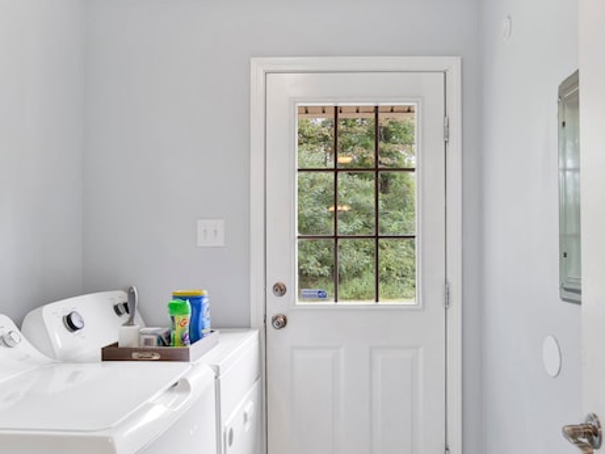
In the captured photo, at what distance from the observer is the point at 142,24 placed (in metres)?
2.20

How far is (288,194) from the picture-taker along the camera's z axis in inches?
83.5

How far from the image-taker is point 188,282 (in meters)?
2.16

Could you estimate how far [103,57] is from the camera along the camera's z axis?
7.26ft

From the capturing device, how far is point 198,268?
2.15 metres

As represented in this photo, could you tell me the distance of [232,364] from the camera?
5.46 feet

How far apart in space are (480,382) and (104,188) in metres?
1.80

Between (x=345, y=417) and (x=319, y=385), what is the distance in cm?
18

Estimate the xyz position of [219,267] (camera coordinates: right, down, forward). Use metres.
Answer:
(-0.35, 0.17, 2.15)

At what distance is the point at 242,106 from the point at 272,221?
50 centimetres

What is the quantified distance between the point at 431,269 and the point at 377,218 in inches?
12.3

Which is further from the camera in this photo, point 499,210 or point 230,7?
point 230,7

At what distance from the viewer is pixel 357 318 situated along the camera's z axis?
2087mm

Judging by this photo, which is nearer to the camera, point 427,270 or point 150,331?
point 150,331

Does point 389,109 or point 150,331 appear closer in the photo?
point 150,331

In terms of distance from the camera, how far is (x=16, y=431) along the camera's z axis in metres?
0.95

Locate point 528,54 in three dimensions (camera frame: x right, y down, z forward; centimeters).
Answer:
(71, -54, 154)

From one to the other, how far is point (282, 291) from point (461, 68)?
47.2 inches

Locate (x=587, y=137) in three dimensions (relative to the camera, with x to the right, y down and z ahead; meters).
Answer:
(0.50, -0.16, 0.85)

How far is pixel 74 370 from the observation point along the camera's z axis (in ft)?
4.78

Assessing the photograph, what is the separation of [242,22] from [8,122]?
98 cm
